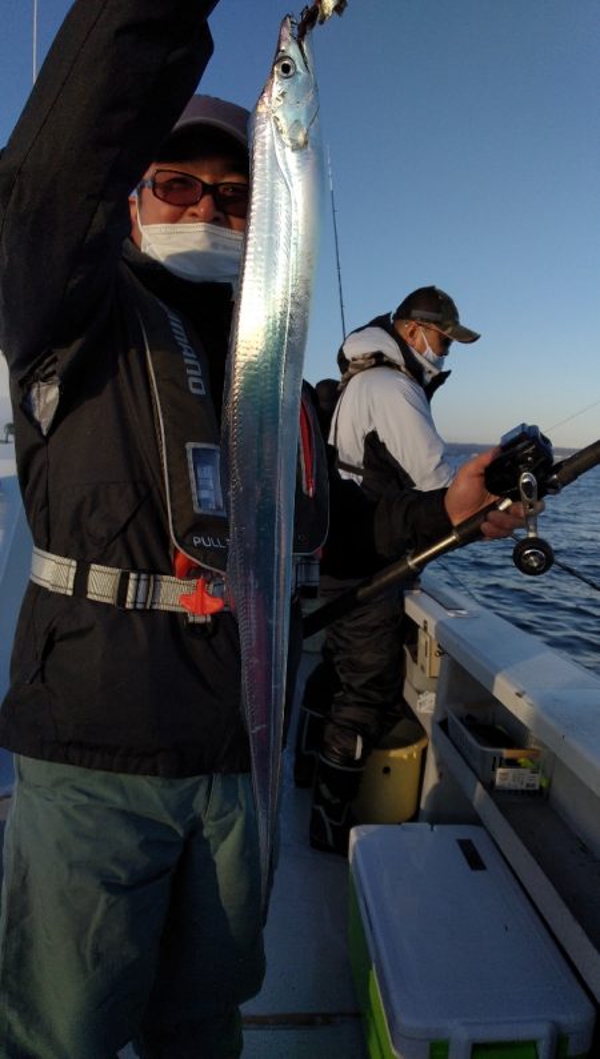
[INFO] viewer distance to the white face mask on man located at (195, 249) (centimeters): 93
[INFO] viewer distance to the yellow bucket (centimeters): 175
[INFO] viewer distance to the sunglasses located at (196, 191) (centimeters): 95
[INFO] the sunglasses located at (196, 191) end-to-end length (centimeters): 13
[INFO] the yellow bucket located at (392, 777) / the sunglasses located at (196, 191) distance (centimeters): 131
